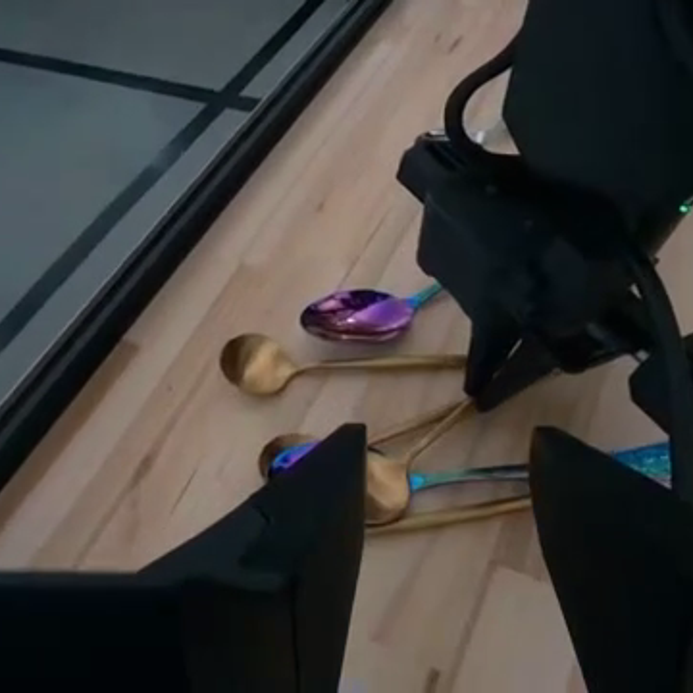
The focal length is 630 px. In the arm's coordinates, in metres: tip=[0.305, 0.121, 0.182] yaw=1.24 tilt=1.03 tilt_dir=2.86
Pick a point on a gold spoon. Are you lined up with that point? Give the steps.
Gold spoon: pixel (382, 480)
Where the gripper would land if it went straight down: (472, 687)
Offset right in the image ≈ -0.038 m
Offset up in the image ≈ 0.092 m
Image right, in the arm's axes = (cos(yaw), sin(yaw)) = (cos(1.24), sin(1.24)) = (0.325, 0.946)
Image up, in the arm's axes = (-sin(yaw), cos(yaw)) = (-0.946, 0.325)
Move = offset right × image right + offset up × image up = -0.038 × (0.325, 0.946) + 0.092 × (-0.946, 0.325) = (-0.099, -0.006) m
Target = tip + move = (0.305, 0.121) + (-0.099, -0.006) = (0.206, 0.115) m
Distance to move = √((-0.099)² + (-0.006)²) = 0.099 m
Lined up (within 0.02 m)? 0.099 ≥ 0.02, so no
